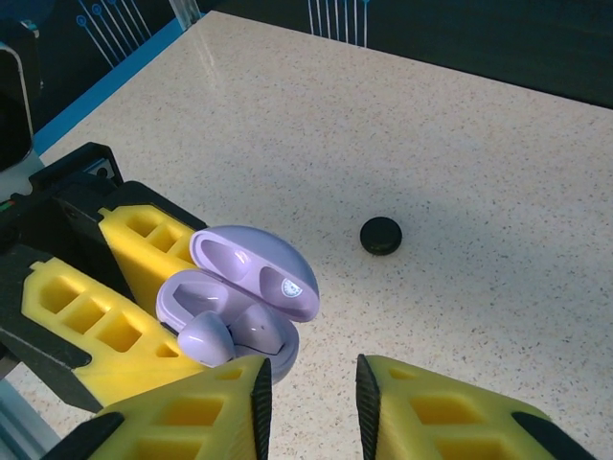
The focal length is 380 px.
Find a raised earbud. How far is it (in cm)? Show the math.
Position in the image: (204, 337)
Edges: (186, 355), (227, 329)
Span in pixels = √((227 − 186)² + (355 − 329)²) = 49 px
Actual span ≈ 1.3 cm
Distance = focal length × actual span / span in pixels = 380 × 1.3 / 49 = 10.1 cm
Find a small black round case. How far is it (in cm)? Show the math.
Position in the image: (381, 235)
Edges: (360, 236), (401, 236)
Span in pixels = 401 − 360 = 41 px
Actual span ≈ 4.8 cm
Distance = focal length × actual span / span in pixels = 380 × 4.8 / 41 = 44.5 cm
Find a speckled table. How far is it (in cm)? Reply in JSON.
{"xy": [460, 162], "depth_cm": 49.9}
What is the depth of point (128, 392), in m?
0.11
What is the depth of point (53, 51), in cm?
65.5
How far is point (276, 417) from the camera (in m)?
0.37
